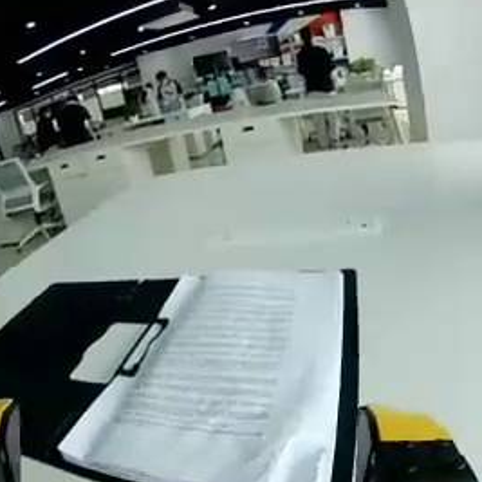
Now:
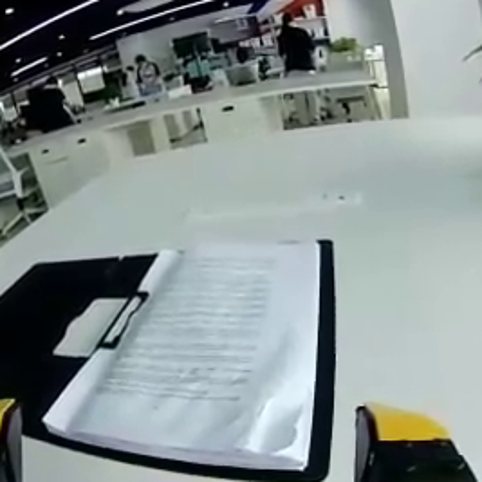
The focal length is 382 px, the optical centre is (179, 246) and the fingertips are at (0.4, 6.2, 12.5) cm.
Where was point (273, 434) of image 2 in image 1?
[295, 471]
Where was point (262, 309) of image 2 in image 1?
[285, 341]
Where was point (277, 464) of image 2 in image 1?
out of view
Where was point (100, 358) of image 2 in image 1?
[118, 386]
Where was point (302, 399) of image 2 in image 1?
[324, 437]
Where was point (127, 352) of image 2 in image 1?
[146, 382]
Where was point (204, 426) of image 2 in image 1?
[224, 462]
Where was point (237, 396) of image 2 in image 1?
[258, 431]
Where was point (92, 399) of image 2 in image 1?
[110, 429]
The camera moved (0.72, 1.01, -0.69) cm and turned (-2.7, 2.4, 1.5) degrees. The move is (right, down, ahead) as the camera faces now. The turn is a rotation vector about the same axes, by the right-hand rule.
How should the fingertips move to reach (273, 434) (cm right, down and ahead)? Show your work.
Match in image 1: (295, 471)
Lens distortion: too large to triangulate
Depth ≈ 22.5 cm
Right of the camera ≈ 6.2 cm
Down from the camera ≈ 12.4 cm
From the fingertips = (right, down, depth) − fingertips = (6.2, 12.4, 22.5) − (0.4, 6.2, 12.5) = (5.8, 6.2, 10.0) cm
If I closed now, would that point be between the fingertips? no
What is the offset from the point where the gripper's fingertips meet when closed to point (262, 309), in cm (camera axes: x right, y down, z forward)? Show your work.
Match in image 1: (285, 341)
Lens distortion: too large to triangulate
Depth ≈ 36.3 cm
Right of the camera ≈ 8.1 cm
Down from the camera ≈ 6.2 cm
From the fingertips = (right, down, depth) − fingertips = (8.1, 6.2, 36.3) − (0.4, 6.2, 12.5) = (7.7, 0.0, 23.8) cm
If I closed now, would that point be between the fingertips? no
